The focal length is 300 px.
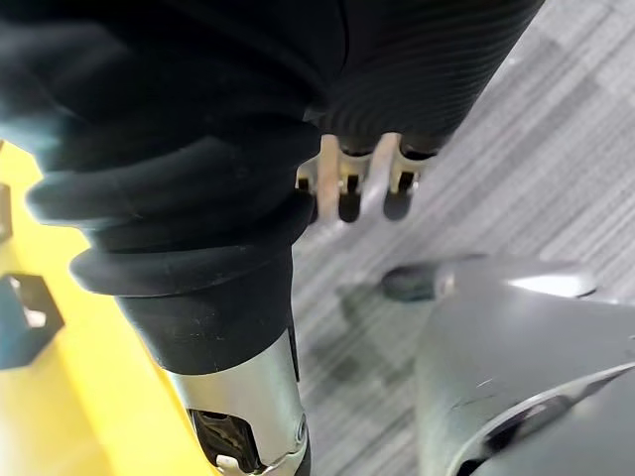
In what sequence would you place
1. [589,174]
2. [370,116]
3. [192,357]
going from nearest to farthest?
[192,357] < [370,116] < [589,174]

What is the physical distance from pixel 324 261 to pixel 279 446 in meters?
0.476

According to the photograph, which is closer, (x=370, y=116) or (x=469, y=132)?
(x=370, y=116)

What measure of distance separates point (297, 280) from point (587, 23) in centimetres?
65.3

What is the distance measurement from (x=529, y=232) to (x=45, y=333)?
0.731 meters

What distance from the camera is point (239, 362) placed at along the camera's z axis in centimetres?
7.0

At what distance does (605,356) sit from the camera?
0.152 m

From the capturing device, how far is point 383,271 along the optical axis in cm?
52.6

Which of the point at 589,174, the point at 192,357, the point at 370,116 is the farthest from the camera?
the point at 589,174

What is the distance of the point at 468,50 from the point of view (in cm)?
6.4

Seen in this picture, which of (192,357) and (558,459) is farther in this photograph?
(558,459)

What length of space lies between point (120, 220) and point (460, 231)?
1.741 feet

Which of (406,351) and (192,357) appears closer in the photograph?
(192,357)

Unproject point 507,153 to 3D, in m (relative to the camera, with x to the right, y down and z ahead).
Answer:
(0.323, -0.161, 0.492)

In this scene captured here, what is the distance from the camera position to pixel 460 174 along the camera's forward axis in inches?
20.02

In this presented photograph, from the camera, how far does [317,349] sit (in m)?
0.539

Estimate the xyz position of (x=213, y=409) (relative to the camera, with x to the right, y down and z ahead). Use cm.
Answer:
(-2.3, 3.8, 7.2)

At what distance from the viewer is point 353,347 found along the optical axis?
1.716ft

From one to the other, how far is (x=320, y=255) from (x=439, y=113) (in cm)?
47.1

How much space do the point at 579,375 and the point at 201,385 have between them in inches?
6.87

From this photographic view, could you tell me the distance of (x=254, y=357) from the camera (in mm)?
70

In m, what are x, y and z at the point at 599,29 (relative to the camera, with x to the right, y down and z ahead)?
(0.473, -0.364, 0.471)

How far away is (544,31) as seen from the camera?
1.627ft
